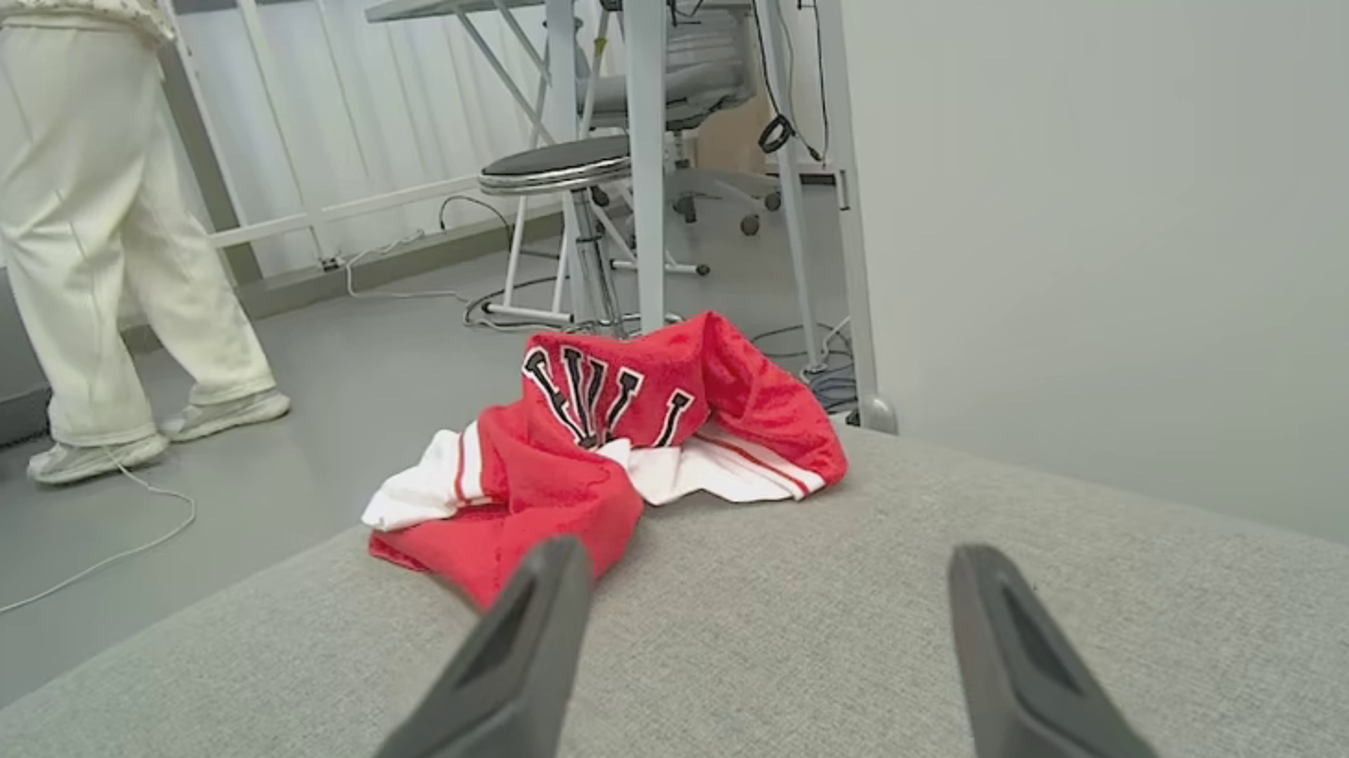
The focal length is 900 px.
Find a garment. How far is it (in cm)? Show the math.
Position in the image: (659, 415)
Opposite edges: (373, 529), (788, 373)
Apparent size = √((788 - 373)² + (529 - 373)²) = 443 px
Physical size ≈ 23.1 cm
Depth = focal length · physical size / apparent size = 900 · 23.1 / 443 = 46.9 cm
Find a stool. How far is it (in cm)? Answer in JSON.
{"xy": [569, 166], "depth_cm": 142.3}
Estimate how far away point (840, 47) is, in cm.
73.9
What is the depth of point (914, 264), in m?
0.78
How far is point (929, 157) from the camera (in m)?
0.72
